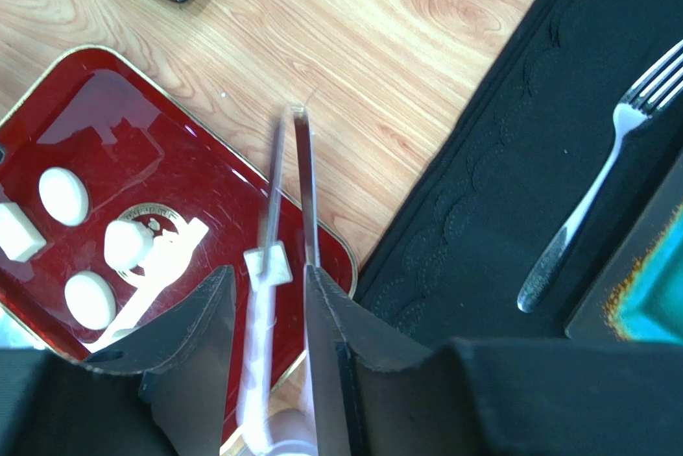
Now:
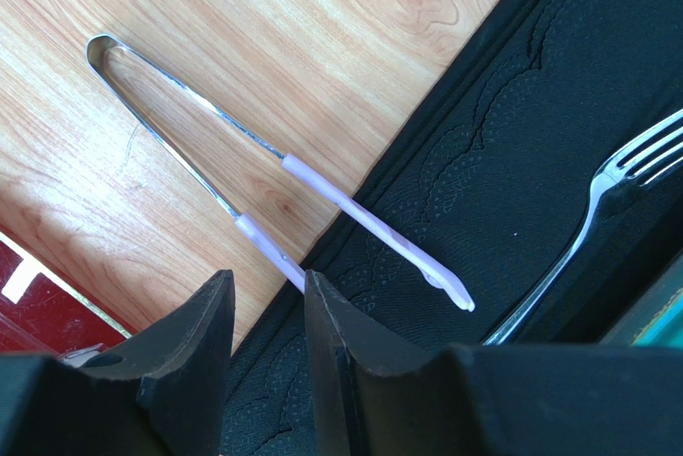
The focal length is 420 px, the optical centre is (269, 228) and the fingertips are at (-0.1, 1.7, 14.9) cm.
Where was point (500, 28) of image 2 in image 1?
[528, 28]
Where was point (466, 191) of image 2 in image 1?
[525, 125]
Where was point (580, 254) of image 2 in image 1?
[617, 165]
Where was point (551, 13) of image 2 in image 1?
[559, 15]
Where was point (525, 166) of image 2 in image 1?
[563, 106]
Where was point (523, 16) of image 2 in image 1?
[541, 19]
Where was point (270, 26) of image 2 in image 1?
[386, 38]
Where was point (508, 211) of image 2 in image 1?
[556, 136]
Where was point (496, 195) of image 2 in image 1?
[546, 125]
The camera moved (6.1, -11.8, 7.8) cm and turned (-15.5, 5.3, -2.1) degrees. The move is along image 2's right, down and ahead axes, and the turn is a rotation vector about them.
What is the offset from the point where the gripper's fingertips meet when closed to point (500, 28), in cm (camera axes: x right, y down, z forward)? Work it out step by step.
Same point in image 1: (528, 28)
Lens distortion: small
Corrected for the turn = (528, 28) rotated by (15.5, -5.3, 2.1) degrees = (528, -107)
Parallax in y = -107 - 28 = -135 px
Pixels from centre = -107 - 228 = -335 px
Depth = (focal length * move down - pixels from centre * move ahead) / parallax = (420 * (-11.8) - (-335) * 7.8) / (-135) = (-4956 - (-2613)) / (-135) = -2343 / (-135) = 17.4 cm
Right of the camera: about 9.7 cm
Down from the camera: about -8.4 cm
From the fingertips = (right, down, depth) - fingertips = (9.7, -8.4, 17.4) - (-0.1, 1.7, 14.9) = (9.8, -10.1, 2.5) cm
If I closed now, would that point be between the fingertips? no
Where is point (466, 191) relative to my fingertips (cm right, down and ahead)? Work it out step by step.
Same point in image 1: (525, 125)
Lens distortion: small
Corrected for the turn = (525, 125) rotated by (15.5, -5.3, 2.1) degrees = (504, 12)
Parallax in y = 12 - 191 = -179 px
Pixels from centre = 12 - 228 = -216 px
Depth = (focal length * move down - pixels from centre * move ahead) / parallax = (420 * (-11.8) - (-216) * 7.8) / (-179) = (-4956 - (-1684.8)) / (-179) = -3271.2 / (-179) = 18.3 cm
Right of the camera = (x - centre x) * depth / focal length = (466 - 269) * 18.3 / 420 = 8.6 cm
Down from the camera = (y - centre y) * depth / focal length = (191 - 228) * 18.3 / 420 = -1.6 cm
From the fingertips = (right, down, depth) - fingertips = (8.6, -1.6, 18.3) - (-0.1, 1.7, 14.9) = (8.7, -3.3, 3.4) cm
If I closed now, would that point be between the fingertips? no
